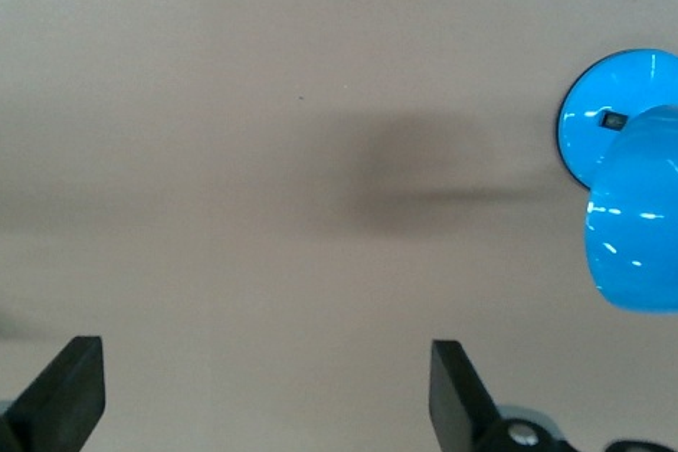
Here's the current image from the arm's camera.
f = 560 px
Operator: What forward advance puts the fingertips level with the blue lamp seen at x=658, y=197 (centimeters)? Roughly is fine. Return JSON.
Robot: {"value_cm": 12}
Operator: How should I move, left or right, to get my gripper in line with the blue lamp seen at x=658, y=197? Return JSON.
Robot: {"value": "right"}
